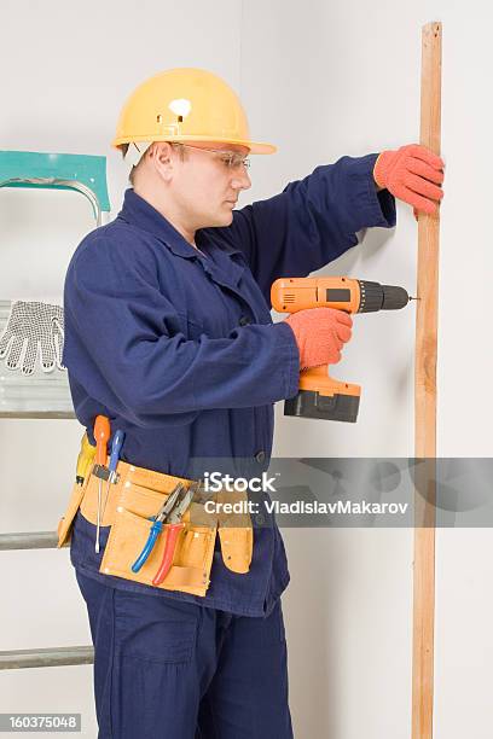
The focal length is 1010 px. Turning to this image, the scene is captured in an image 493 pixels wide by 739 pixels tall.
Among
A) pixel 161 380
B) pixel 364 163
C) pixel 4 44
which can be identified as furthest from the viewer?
pixel 4 44

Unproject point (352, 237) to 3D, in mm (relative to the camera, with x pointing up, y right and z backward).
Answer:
(262, 210, -2010)

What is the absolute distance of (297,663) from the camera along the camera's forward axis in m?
2.43

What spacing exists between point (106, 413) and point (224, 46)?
145 centimetres

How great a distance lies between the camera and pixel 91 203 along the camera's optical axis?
8.63ft

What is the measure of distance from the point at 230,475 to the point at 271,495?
0.27m

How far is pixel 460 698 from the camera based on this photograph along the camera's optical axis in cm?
162

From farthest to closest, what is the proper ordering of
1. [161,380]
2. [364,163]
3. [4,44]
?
1. [4,44]
2. [364,163]
3. [161,380]

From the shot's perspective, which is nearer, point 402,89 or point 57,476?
point 402,89

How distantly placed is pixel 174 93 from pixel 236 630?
962 mm

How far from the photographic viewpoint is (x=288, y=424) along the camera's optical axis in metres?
2.55

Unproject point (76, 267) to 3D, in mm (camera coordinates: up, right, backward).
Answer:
(169, -281, -1679)

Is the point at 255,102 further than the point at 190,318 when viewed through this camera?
Yes

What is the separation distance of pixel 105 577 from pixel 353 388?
53 centimetres

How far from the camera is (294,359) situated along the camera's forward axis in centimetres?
163

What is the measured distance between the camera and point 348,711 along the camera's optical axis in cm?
210

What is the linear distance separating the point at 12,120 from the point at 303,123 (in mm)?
834

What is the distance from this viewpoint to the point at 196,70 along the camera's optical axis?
1.81 metres

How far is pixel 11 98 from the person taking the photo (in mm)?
2668

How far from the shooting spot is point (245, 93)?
278 centimetres

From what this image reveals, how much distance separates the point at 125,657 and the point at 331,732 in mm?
707

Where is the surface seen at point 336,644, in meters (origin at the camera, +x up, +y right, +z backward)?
(-0.59, 0.19, -2.16)
